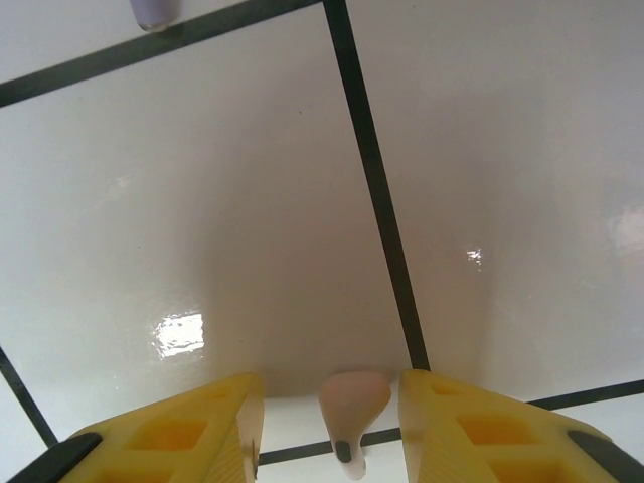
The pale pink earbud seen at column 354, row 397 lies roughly 0.6cm from the fingertips.
